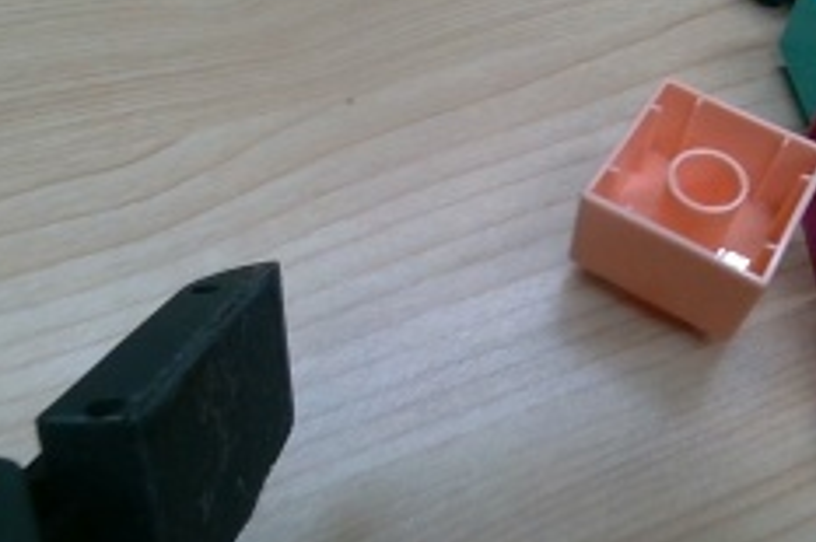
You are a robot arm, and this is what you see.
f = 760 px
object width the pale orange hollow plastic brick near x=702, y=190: 3.1 cm
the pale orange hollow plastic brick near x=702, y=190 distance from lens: 13.3 cm
